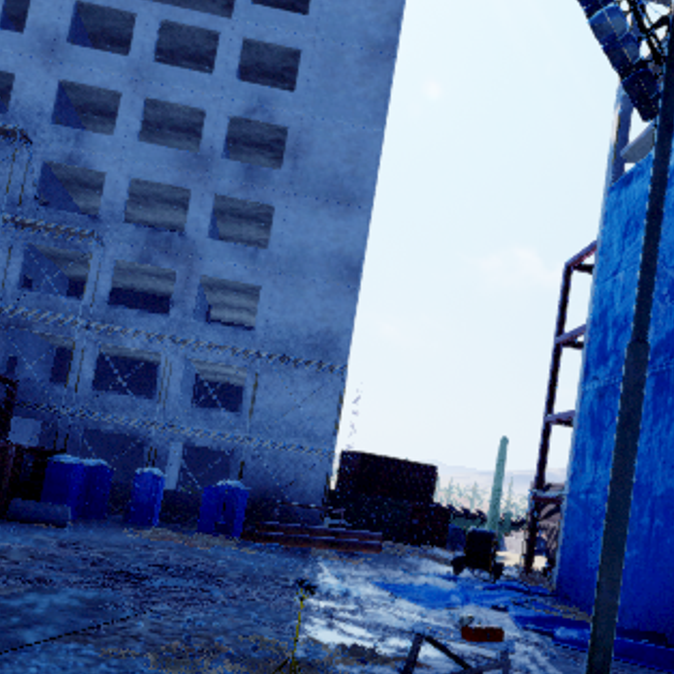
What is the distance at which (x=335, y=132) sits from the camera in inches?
1396

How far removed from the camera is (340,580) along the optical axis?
2080 cm

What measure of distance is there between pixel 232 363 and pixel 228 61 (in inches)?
584

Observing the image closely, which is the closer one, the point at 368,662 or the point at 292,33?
the point at 368,662

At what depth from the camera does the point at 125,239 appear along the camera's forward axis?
33.4 metres

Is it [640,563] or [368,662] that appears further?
[640,563]

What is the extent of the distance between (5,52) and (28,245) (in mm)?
8868

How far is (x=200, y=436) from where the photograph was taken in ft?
104

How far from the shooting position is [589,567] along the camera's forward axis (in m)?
22.3

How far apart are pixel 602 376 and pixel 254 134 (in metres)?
22.3

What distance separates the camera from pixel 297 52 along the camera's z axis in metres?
36.4

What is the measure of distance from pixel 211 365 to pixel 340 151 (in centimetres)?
1286

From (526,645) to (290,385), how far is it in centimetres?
1962

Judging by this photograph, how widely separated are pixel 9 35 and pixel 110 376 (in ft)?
56.6

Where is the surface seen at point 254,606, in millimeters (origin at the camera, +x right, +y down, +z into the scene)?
(-1851, 6094, 14790)

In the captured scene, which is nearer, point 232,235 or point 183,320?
point 183,320

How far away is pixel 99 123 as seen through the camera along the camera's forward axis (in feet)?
129

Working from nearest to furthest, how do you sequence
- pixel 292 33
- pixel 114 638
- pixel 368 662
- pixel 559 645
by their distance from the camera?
pixel 114 638
pixel 368 662
pixel 559 645
pixel 292 33

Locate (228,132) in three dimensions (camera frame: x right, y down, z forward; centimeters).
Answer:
(-562, -1041, 3787)

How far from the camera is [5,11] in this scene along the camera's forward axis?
1505 inches

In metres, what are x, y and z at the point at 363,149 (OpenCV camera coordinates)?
(1.37, -8.98, 35.44)

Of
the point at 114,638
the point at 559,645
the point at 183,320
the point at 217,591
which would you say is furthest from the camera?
the point at 183,320

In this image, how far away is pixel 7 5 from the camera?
37723mm
